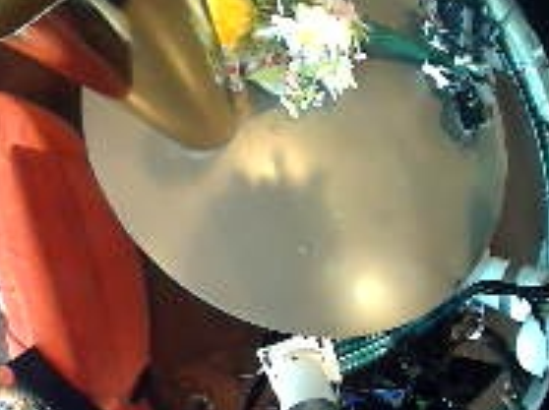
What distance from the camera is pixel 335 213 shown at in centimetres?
31.8

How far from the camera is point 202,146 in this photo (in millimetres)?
271

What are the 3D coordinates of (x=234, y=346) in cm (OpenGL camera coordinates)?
(-14.9, -69.1, -95.1)

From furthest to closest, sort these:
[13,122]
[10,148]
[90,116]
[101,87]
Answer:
1. [13,122]
2. [10,148]
3. [90,116]
4. [101,87]

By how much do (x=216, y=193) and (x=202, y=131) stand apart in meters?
0.099

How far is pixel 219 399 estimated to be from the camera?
37.65 inches

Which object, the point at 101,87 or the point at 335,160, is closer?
the point at 101,87

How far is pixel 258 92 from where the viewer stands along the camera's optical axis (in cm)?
30.9

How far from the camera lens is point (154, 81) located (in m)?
0.123

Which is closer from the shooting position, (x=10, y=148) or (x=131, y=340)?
(x=10, y=148)

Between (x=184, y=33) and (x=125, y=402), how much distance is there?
4.845 feet

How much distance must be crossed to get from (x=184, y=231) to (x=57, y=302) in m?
0.555

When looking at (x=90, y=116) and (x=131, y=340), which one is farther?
(x=131, y=340)

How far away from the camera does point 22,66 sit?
79.3cm

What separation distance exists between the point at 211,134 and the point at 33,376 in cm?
87.3

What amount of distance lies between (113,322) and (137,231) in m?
0.649

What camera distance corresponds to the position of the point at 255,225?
306 mm

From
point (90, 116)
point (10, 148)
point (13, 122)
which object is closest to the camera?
point (90, 116)

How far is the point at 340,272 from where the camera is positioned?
1.045 feet

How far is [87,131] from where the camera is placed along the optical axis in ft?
0.913

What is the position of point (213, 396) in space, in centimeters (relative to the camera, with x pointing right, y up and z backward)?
(-24.3, -108.3, -95.2)

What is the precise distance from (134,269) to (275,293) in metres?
0.802

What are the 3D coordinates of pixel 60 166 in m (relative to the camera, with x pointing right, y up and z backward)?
(-0.805, 0.179, -0.583)
